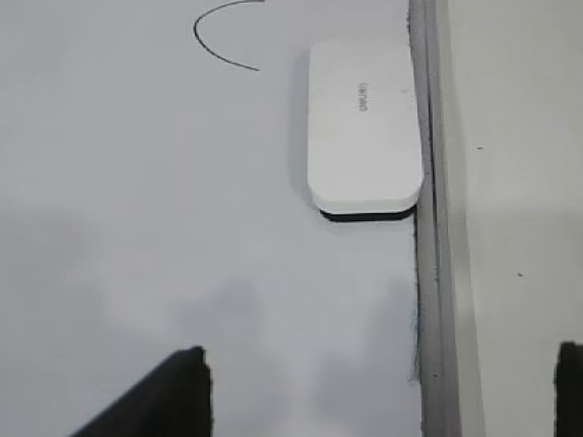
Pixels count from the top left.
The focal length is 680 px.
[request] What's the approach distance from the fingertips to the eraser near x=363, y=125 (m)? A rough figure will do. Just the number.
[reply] 0.26
